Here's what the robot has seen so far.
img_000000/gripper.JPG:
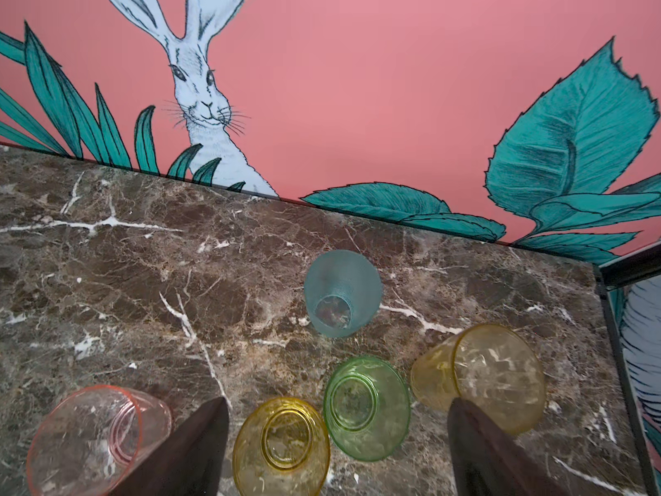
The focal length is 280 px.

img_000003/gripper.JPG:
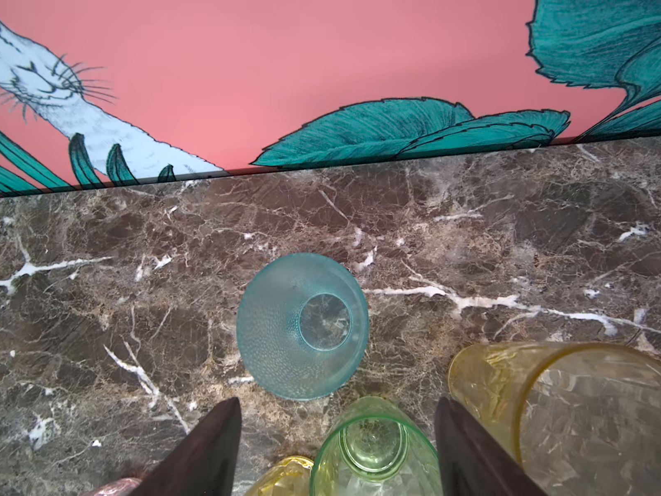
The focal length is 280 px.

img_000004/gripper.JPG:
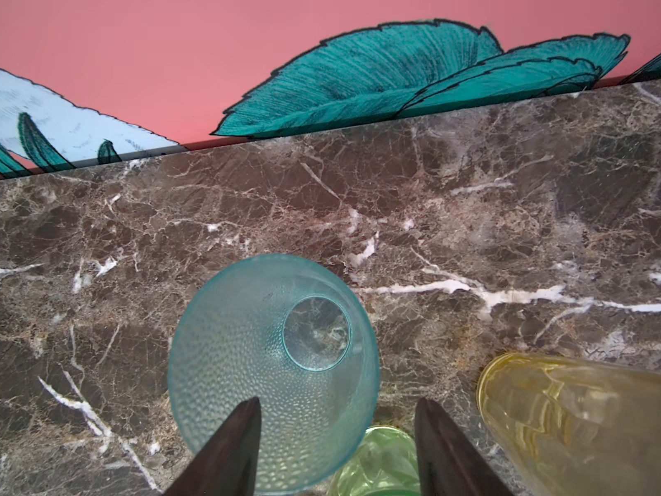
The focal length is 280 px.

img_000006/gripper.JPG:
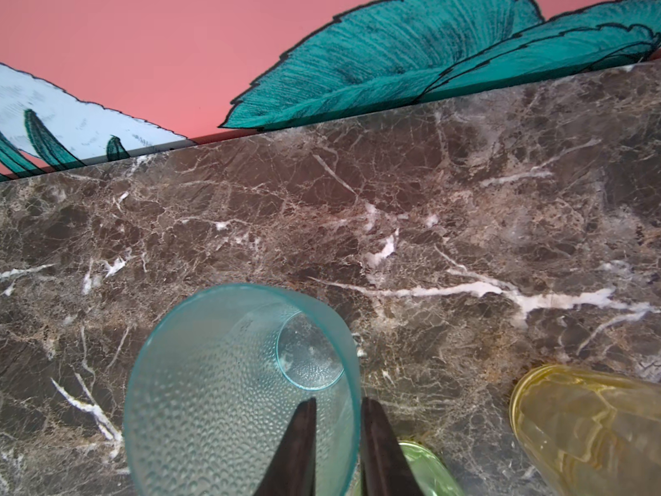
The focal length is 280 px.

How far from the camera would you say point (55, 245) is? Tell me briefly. Maybe 24.5 centimetres.
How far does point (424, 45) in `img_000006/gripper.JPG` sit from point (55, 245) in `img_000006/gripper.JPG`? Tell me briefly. Approximately 33.0 centimetres.
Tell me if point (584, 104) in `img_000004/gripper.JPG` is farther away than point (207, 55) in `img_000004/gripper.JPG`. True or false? true
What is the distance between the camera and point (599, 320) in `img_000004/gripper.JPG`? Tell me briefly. About 19.5 centimetres.
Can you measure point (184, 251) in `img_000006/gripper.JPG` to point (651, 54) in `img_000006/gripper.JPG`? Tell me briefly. They're about 37.6 centimetres apart.
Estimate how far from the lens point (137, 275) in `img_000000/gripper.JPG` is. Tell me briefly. It's roughly 38.1 centimetres from the lens.
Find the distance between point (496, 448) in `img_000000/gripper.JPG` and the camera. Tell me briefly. The camera is 6.4 centimetres from point (496, 448) in `img_000000/gripper.JPG`.
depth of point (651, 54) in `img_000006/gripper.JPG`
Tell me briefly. Somewhere near 20.3 centimetres.
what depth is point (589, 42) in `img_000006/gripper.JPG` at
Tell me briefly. Estimated at 19.2 centimetres.
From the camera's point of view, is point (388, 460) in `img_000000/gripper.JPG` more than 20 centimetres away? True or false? true
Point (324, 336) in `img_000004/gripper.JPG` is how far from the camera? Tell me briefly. Close to 21.2 centimetres.
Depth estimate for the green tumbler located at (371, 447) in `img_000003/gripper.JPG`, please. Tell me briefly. The green tumbler located at (371, 447) in `img_000003/gripper.JPG` sits about 24.6 centimetres away.
